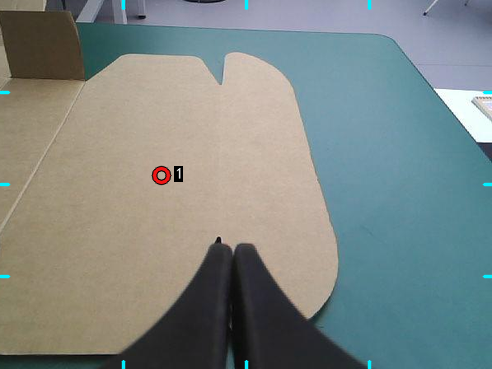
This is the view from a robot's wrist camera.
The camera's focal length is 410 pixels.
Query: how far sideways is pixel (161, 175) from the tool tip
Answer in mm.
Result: left 67
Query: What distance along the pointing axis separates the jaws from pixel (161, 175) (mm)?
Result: 269
